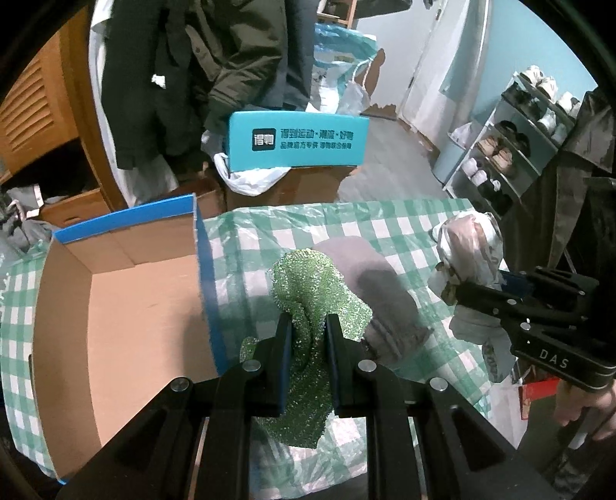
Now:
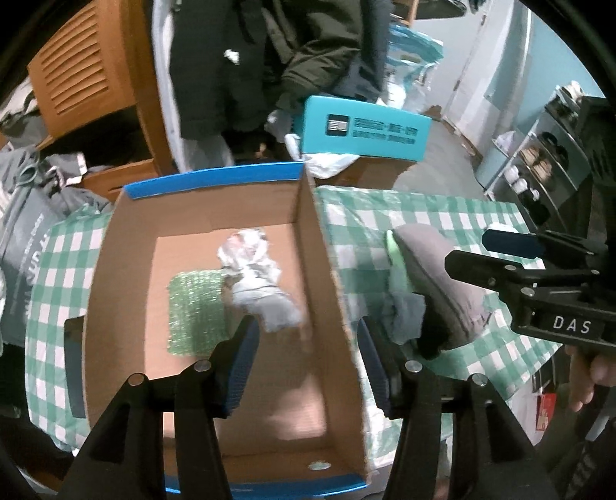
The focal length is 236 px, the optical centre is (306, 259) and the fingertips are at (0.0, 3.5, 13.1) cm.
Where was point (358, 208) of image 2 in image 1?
[274, 228]
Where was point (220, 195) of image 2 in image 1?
[131, 234]
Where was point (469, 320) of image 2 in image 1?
[399, 341]
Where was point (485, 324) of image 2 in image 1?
[419, 345]
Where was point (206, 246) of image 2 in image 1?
[132, 281]
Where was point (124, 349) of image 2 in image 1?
[71, 382]
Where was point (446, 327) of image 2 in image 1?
[372, 349]
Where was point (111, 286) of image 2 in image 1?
[52, 327]
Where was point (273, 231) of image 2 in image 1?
[185, 262]
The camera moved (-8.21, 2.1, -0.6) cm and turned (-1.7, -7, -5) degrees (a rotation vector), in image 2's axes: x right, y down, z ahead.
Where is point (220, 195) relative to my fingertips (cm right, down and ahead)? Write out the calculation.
Same point in image 1: (131, 234)
Lens distortion: too large to triangulate
Estimated depth ≈ 26.1 cm
Right of the camera ≈ -10.3 cm
Down from the camera ≈ -7.6 cm
Offset = (right, down, depth) - fingertips = (-10.3, -7.6, 26.1) - (0.0, 3.5, 13.1) = (-10.3, -11.1, 13.0) cm
Between the fingers? no
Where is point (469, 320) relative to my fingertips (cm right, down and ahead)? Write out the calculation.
Same point in image 1: (399, 341)
Lens distortion: too large to triangulate
Estimated depth ≈ 24.6 cm
Right of the camera ≈ 21.2 cm
Down from the camera ≈ 7.9 cm
Offset = (right, down, depth) - fingertips = (21.2, 7.9, 24.6) - (0.0, 3.5, 13.1) = (21.2, 4.4, 11.5) cm
Between the fingers? no
